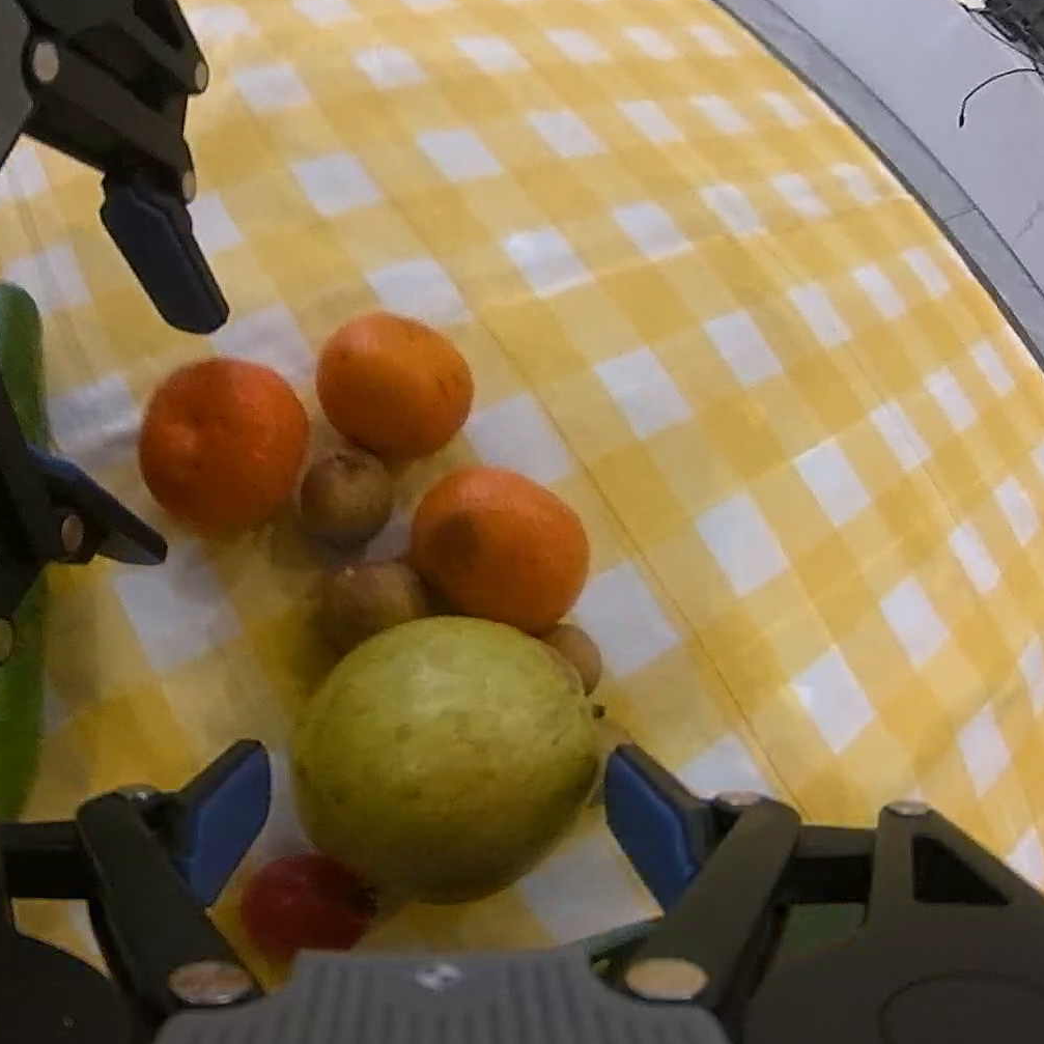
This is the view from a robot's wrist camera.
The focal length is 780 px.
**Question:** For someone standing behind the camera and looking the same way, is the small brown fruit at <343, 491> to their left or right?
**Answer:** Left.

**Question:** Imagine wiping the image blank with a sideways stroke beginning at the right border. Does the small brown fruit at <343, 491> vanish ahead of the centre point?
**Answer:** No.

